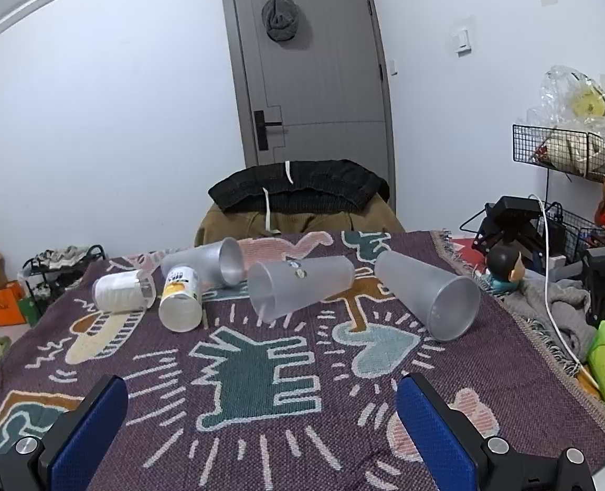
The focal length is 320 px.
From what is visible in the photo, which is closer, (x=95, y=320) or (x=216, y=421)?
(x=216, y=421)

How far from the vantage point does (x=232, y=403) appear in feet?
0.99

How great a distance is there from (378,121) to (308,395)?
1812 mm

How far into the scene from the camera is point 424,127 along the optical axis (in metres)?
1.43

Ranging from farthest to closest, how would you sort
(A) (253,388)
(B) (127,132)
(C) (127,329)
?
(B) (127,132) → (C) (127,329) → (A) (253,388)

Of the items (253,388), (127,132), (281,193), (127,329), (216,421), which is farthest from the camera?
(127,132)

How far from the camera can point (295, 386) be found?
12.73 inches

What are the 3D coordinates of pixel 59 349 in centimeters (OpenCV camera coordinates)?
(-38.3, 15.7, 38.7)

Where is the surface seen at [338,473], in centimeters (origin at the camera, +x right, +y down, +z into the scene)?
(3.6, 18.5, 21.7)

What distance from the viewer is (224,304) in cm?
50.4

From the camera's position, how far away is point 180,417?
28.1 cm

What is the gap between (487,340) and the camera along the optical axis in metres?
0.36

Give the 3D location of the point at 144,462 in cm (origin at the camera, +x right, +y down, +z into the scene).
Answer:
(-14.2, 19.9, 22.3)

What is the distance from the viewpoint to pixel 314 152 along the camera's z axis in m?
1.84

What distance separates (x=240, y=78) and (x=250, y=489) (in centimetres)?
186.2

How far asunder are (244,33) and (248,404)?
1.88m

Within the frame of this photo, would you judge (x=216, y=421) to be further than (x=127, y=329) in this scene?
No

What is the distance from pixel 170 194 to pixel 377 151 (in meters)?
1.26

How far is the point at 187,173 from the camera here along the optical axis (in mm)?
1788

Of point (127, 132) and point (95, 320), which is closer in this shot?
point (95, 320)

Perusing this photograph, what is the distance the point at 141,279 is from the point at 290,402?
1.103 ft

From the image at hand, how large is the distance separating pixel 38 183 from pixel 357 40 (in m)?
2.23

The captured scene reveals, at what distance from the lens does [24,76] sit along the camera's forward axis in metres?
1.35
